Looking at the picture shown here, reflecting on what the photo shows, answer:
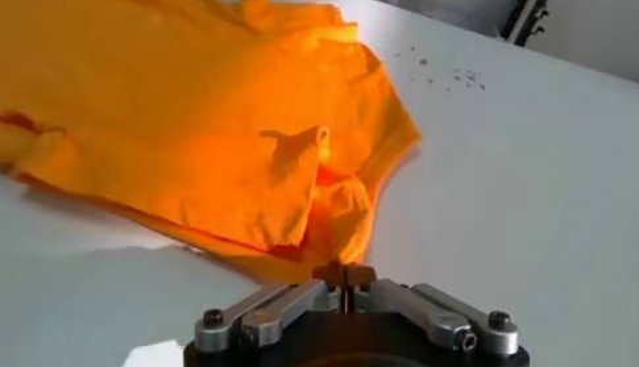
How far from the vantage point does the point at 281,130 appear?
0.33 meters

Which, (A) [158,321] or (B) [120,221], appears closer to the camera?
(A) [158,321]

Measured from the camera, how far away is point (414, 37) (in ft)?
1.77

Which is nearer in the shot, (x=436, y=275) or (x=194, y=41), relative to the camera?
(x=436, y=275)

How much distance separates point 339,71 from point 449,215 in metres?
0.18

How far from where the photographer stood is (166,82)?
337mm

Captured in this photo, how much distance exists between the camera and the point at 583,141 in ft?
1.44

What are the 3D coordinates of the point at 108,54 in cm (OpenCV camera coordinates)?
(-17.1, -10.5, 35.1)

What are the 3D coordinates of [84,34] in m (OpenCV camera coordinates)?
(-0.198, -0.126, 0.364)

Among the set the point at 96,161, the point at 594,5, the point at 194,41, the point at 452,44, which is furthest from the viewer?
the point at 594,5

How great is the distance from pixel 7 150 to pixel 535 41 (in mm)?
1932

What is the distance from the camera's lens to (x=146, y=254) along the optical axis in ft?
0.78

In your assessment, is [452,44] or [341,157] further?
[452,44]

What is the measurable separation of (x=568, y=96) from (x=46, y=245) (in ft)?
1.76

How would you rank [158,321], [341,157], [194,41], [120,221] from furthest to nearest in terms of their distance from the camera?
[194,41]
[341,157]
[120,221]
[158,321]

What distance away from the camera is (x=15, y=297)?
0.673ft

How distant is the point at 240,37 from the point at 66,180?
0.23 metres

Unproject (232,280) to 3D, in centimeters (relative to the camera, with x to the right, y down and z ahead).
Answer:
(-5.1, 5.7, 25.6)

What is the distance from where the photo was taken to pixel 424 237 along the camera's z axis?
0.29 meters

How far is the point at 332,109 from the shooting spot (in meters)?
0.36

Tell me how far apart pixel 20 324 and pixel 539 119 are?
46.4 cm

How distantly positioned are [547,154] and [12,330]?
0.42 m

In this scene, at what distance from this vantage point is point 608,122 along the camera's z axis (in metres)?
0.48
